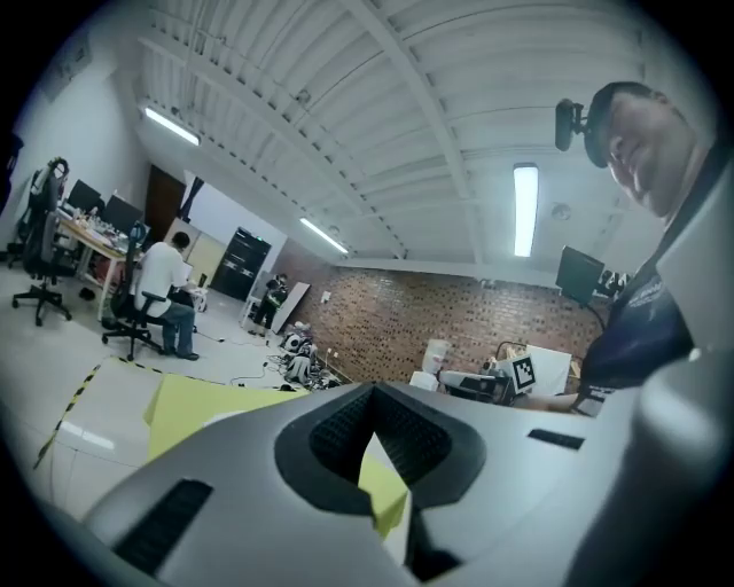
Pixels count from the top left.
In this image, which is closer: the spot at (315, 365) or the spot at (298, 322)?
The spot at (315, 365) is the nearer one.
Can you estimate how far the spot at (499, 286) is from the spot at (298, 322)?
Close to 4.52 metres.
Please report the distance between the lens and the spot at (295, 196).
2.97 metres or so.
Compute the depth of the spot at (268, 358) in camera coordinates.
About 2.72 metres from the camera.
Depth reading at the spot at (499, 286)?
It's roughly 2.27 metres from the lens.
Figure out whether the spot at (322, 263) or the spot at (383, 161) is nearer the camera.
The spot at (383, 161), it seems.
